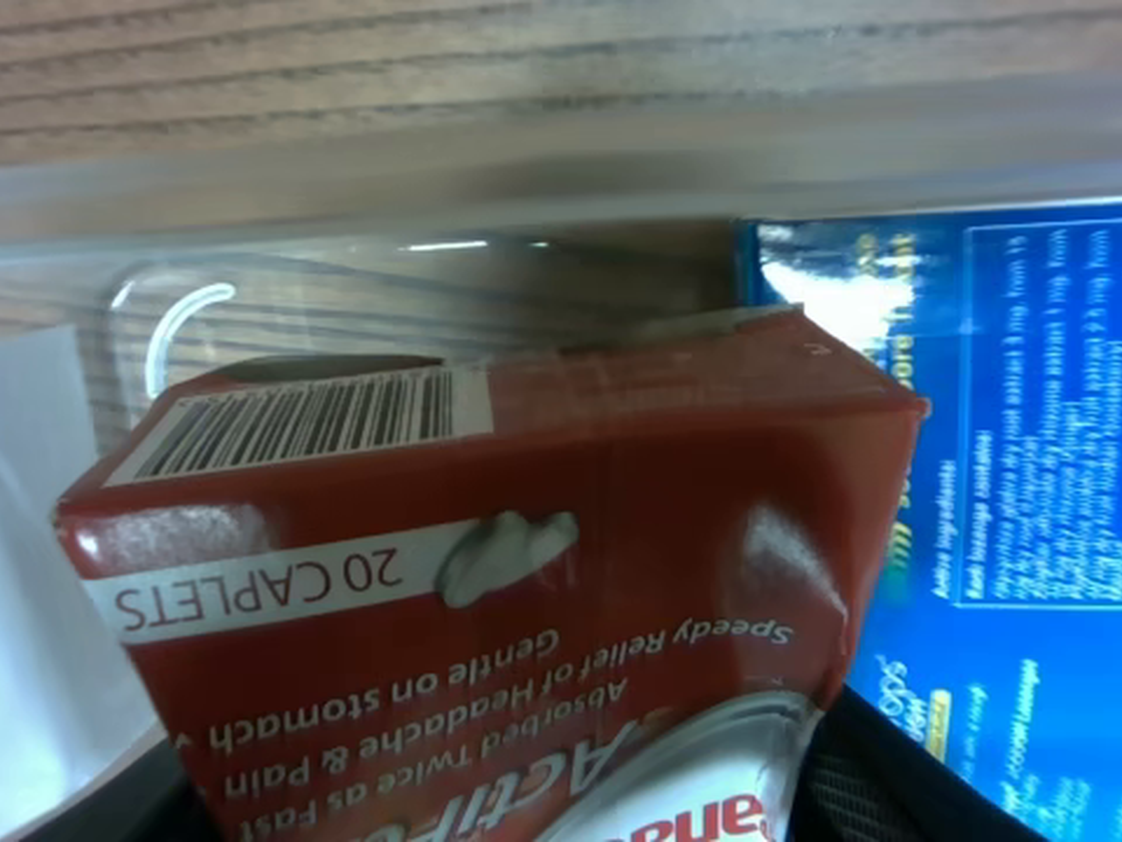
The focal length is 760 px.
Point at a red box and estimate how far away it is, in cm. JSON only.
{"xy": [440, 571], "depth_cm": 5.9}
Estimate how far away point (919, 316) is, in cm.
10.3
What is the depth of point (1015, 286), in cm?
10.0
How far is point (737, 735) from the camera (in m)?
0.07
